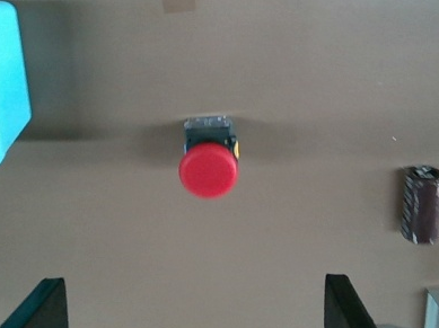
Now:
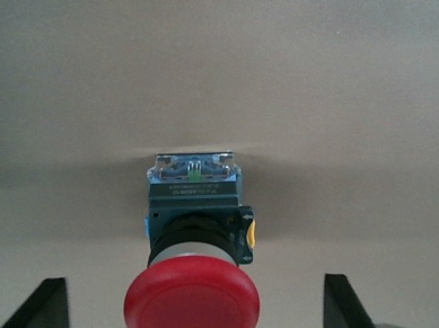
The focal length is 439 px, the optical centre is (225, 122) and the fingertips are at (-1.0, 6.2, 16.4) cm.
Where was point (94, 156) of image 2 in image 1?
[155, 119]
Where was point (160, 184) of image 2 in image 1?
[191, 128]
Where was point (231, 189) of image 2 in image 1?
[226, 129]
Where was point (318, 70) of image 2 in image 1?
[270, 71]
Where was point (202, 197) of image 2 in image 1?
[212, 132]
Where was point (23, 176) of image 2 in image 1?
[118, 130]
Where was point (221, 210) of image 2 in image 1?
[221, 137]
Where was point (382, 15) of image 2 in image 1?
[299, 41]
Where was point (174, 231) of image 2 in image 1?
[199, 143]
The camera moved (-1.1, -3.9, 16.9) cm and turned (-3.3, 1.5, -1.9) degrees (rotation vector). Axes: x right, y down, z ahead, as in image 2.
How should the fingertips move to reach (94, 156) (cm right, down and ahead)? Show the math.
Same point in image 1: (155, 119)
Lens distortion: small
With the camera's turn undone = (155, 119) rotated by (3.3, -1.5, 1.9) degrees = (144, 91)
Disparity in y = 91 - 156 = -65 px
Pixels from centre = 91 - 122 = -31 px
Depth = (focal length * move down - pixels from centre * move ahead) / disparity = (439 * (-3.9) - (-31) * 16.9) / (-65) = (-1712.1 - (-523.9)) / (-65) = -1188.2 / (-65) = 18.3 cm
Right of the camera = (x - centre x) * depth / focal length = (94 - 225) * 18.3 / 439 = -5.5 cm
Down from the camera = (y - centre y) * depth / focal length = (156 - 122) * 18.3 / 439 = 1.4 cm
Offset = (right, down, depth) - fingertips = (-5.5, 1.4, 18.3) - (-1.0, 6.2, 16.4) = (-4.5, -4.8, 1.9) cm
Would the fingertips close on that exact spot? no
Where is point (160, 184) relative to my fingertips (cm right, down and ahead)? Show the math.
Same point in image 1: (191, 128)
Lens distortion: small
With the camera's turn undone = (191, 128) rotated by (3.3, -1.5, 1.9) degrees = (180, 101)
Disparity in y = 101 - 184 = -83 px
Pixels from centre = 101 - 122 = -21 px
Depth = (focal length * move down - pixels from centre * move ahead) / disparity = (439 * (-3.9) - (-21) * 16.9) / (-83) = (-1712.1 - (-354.9)) / (-83) = -1357.2 / (-83) = 16.4 cm
Right of the camera = (x - centre x) * depth / focal length = (160 - 225) * 16.4 / 439 = -2.4 cm
Down from the camera = (y - centre y) * depth / focal length = (184 - 122) * 16.4 / 439 = 2.3 cm
Offset = (right, down, depth) - fingertips = (-2.4, 2.3, 16.4) - (-1.0, 6.2, 16.4) = (-1.4, -3.9, 0.0) cm
Would the fingertips close on that exact spot? no
